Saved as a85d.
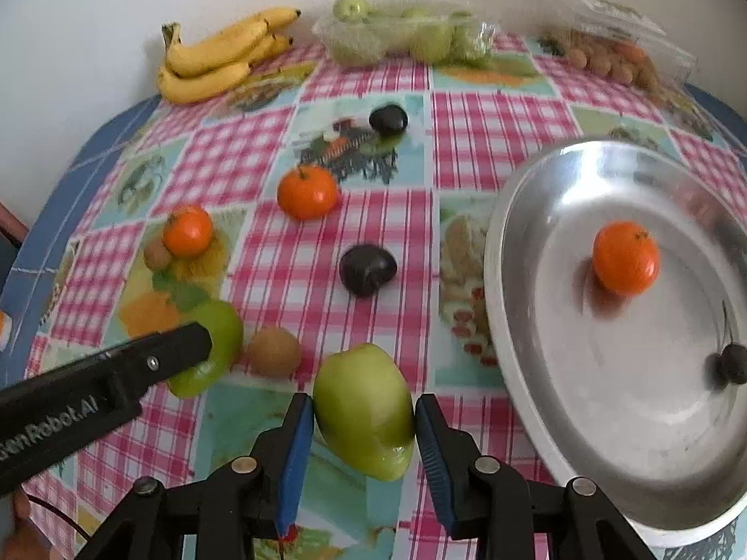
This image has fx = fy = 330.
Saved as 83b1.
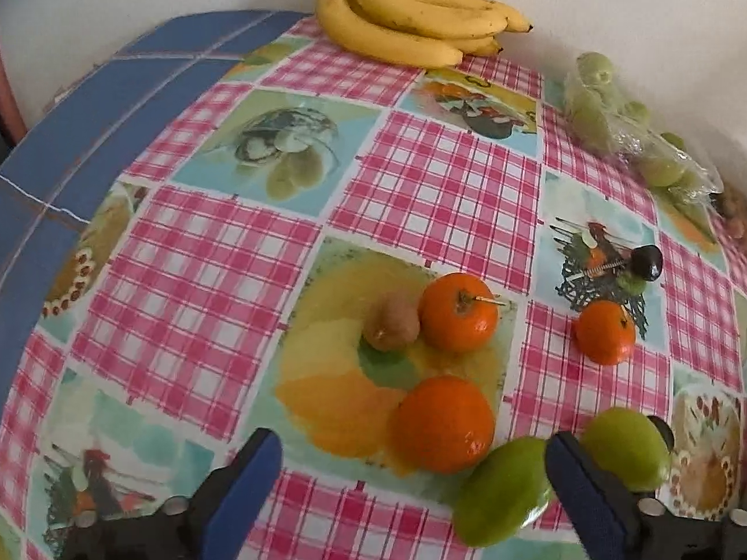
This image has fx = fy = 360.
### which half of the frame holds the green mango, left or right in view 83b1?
right

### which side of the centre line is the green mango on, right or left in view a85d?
left

